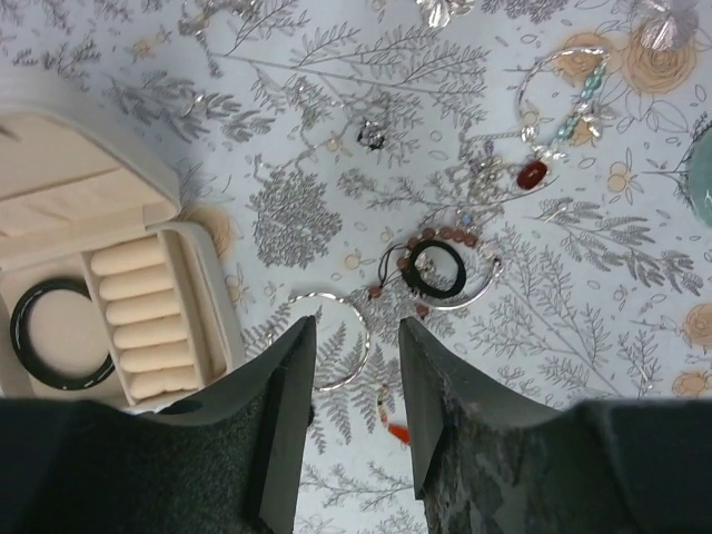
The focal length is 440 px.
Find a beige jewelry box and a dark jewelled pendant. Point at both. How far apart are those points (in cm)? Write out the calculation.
Beige jewelry box: pixel (90, 203), depth ~ 23.8 cm
Dark jewelled pendant: pixel (535, 171), depth ~ 25.2 cm
Difference in the image plane ~ 25.1 cm
Depth difference = 25.2 - 23.8 = 1.4 cm
Straight-line distance = sqrt(difference in the image plane**2 + depth difference**2) = sqrt(25.1**2 + 1.4**2) = 25.1 cm
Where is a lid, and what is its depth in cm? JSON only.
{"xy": [82, 183], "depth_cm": 21.8}
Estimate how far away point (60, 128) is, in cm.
17.4
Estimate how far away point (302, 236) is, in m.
0.273
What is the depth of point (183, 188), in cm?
27.5
